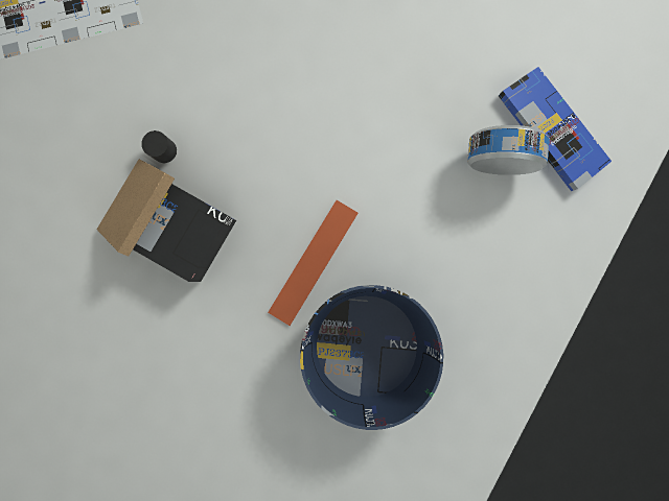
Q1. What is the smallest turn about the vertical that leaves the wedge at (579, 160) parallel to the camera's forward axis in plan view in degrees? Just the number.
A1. 36

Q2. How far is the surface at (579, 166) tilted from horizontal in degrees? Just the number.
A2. 15

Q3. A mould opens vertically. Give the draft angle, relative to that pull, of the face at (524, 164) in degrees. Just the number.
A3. 1

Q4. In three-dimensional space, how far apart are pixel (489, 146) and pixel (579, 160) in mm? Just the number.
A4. 143

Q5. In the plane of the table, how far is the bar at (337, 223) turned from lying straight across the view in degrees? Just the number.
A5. 59

